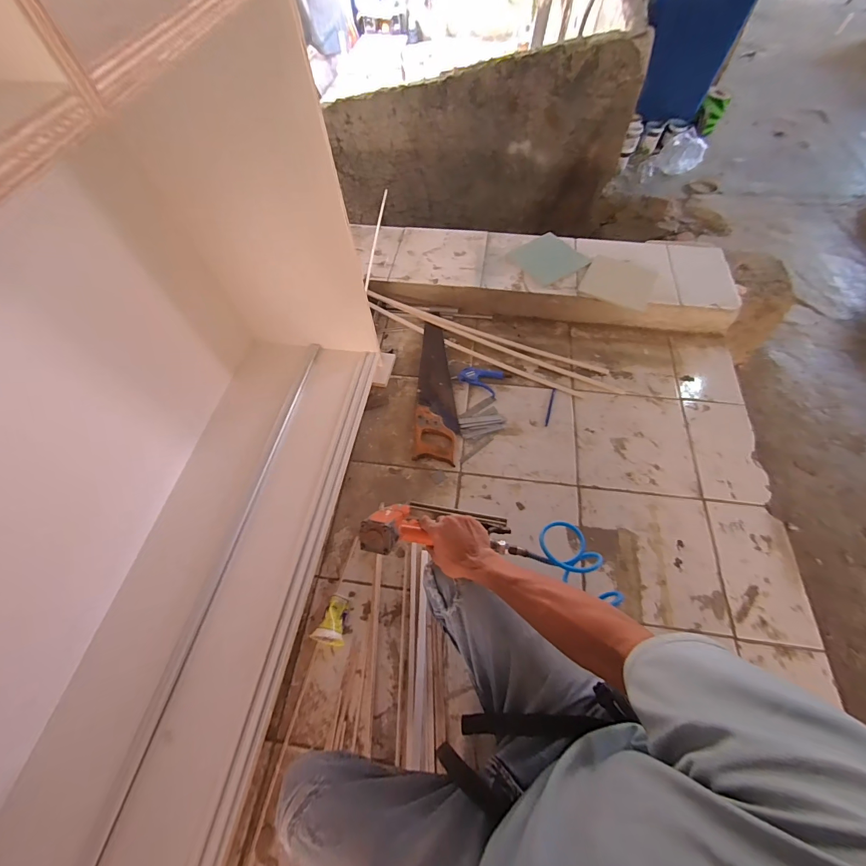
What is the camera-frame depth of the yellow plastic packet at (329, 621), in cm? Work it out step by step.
Edges: (338, 595), (325, 644)
Physical size parallel to the image plane ≈ 10.7 cm
Apparent size = √((338 - 325)² + (644 - 595)²) = 51 px
Focal length ≈ 370 px
Distance = focal length × physical size / apparent size = 370 × 10.7 / 51 = 77.6 cm
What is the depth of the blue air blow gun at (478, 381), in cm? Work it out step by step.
Edges: (457, 375), (495, 394)
Physical size parallel to the image plane ≈ 12.7 cm
Apparent size = √((495 - 457)² + (394 - 375)²) = 42 px
Distance = focal length × physical size / apparent size = 370 × 12.7 / 42 = 111.9 cm
